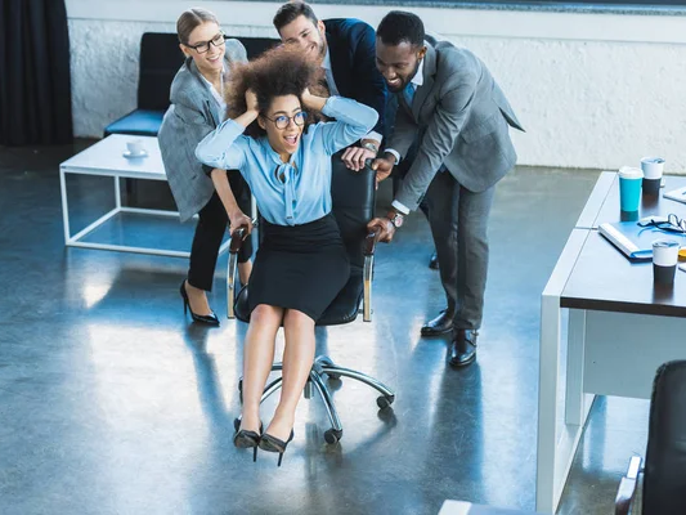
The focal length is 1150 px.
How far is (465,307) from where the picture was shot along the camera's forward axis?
433cm

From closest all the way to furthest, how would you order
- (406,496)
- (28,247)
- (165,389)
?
(406,496) < (165,389) < (28,247)

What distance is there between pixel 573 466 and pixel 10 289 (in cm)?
266

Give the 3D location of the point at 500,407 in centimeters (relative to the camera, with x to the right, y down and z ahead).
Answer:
(55, 52, 399)

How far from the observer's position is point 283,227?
379cm

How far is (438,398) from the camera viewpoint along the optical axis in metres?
4.07

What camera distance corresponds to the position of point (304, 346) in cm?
353

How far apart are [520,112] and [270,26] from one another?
61.6 inches

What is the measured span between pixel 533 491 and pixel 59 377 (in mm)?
1800

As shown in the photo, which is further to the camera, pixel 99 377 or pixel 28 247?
pixel 28 247

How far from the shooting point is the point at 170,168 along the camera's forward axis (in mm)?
4534

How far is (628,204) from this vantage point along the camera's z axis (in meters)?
3.63

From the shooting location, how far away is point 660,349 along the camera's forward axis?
3.42 meters

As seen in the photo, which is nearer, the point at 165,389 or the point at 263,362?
the point at 263,362

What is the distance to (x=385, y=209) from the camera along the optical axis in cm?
613

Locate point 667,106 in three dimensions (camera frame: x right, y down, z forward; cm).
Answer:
(184, -86, 651)

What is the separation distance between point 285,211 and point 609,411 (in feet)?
4.36

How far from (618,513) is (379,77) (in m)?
2.73

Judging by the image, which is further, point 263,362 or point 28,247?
point 28,247

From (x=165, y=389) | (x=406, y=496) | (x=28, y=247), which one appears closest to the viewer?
(x=406, y=496)

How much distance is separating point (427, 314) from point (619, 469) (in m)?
1.36

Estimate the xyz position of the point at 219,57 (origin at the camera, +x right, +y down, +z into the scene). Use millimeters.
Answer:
(-461, -746, 4273)

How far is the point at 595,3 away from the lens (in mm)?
6436
